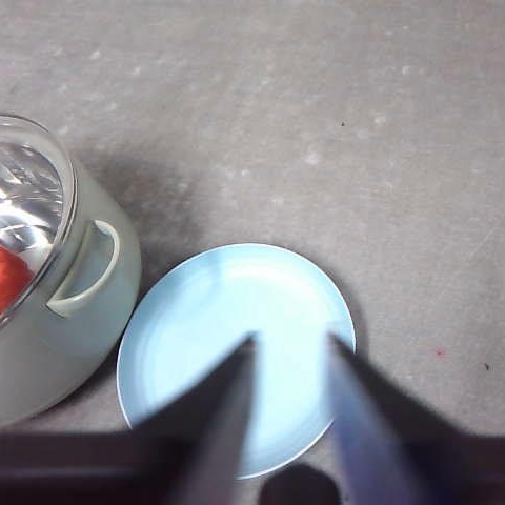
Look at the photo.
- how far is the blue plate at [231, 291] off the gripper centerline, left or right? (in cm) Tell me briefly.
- Just about 5.6 cm left.
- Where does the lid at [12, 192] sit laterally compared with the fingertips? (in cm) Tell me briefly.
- Looks like 26.3 cm left.
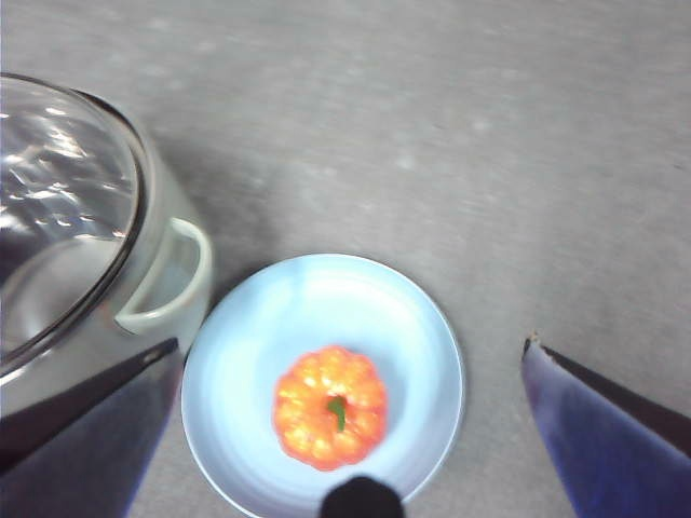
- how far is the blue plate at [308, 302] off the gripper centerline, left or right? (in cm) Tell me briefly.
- Just about 3.7 cm left.
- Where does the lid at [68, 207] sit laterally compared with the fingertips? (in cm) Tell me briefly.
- Looks like 23.4 cm left.
